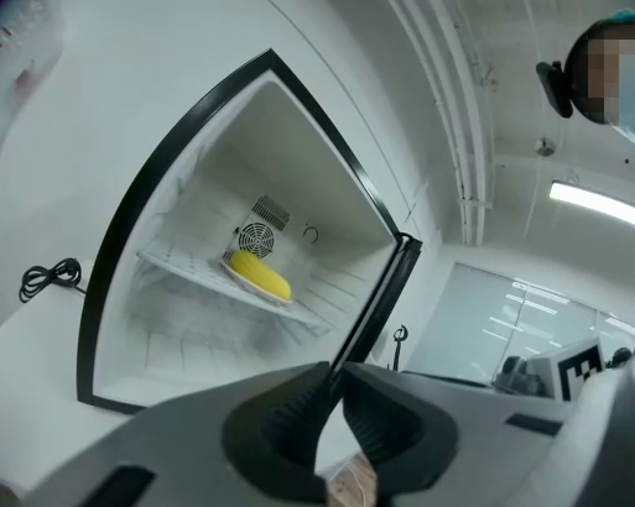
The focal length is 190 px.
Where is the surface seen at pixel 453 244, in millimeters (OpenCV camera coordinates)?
(2225, -197, 2614)

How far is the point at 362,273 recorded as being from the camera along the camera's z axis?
15.91 inches

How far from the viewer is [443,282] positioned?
8.063 feet

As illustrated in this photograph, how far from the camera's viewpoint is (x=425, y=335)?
229.1cm

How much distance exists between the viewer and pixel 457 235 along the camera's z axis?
8.623 feet

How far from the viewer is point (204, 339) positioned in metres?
0.359

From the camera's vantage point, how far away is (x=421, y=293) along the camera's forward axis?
2.465 m

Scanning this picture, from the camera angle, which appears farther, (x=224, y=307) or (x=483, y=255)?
(x=483, y=255)

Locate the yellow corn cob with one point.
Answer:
(256,275)

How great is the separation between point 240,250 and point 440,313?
2889 mm

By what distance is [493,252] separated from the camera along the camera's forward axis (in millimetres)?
2132

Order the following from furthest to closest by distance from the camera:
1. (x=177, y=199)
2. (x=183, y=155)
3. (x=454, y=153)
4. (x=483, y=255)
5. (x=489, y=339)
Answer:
1. (x=483, y=255)
2. (x=489, y=339)
3. (x=454, y=153)
4. (x=177, y=199)
5. (x=183, y=155)

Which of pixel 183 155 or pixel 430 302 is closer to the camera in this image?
pixel 183 155

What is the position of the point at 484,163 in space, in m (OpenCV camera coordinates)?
(1.491, -0.874, 1.253)

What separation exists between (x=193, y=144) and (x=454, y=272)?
3.233m

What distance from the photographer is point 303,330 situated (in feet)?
1.400

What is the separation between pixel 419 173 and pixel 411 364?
2.509 m

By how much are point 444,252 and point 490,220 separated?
0.984 m
